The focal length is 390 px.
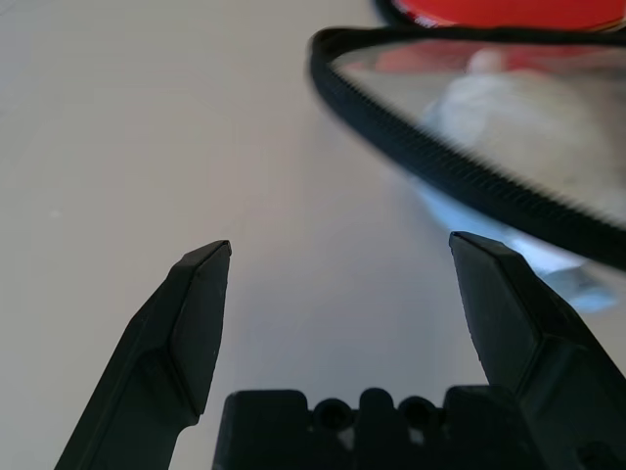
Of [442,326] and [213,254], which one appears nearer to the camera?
[213,254]

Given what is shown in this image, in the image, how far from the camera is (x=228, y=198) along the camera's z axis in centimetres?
21.6

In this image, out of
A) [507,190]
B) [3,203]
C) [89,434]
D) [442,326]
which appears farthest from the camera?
[3,203]

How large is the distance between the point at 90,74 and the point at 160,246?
6.27 inches

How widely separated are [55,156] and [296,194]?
0.538 feet

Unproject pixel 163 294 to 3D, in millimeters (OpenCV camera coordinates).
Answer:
(-35, 13, 90)

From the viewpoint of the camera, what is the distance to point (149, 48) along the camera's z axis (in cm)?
27.9

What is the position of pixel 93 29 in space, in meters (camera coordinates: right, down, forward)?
(-0.171, -0.161, 0.298)

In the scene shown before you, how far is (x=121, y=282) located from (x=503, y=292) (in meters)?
0.18

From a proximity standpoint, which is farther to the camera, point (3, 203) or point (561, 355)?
point (3, 203)

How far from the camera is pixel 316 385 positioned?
0.17 metres

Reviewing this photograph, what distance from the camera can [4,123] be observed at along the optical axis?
0.27 metres

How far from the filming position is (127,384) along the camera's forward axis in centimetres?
7.0

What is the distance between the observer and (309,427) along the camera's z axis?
0.06 m

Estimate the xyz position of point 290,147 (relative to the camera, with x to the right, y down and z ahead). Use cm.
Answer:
(-1.4, -5.2, 22.6)

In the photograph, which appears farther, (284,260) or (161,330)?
(284,260)

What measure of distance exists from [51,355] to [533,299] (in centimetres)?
21.5

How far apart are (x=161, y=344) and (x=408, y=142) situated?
2.96 inches

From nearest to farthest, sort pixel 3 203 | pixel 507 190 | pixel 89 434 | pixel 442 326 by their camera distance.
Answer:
pixel 89 434
pixel 507 190
pixel 442 326
pixel 3 203

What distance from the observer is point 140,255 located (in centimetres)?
20.9

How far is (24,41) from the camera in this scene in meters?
0.30

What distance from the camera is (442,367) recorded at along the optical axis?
16.7 centimetres

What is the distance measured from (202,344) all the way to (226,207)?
12.8 centimetres
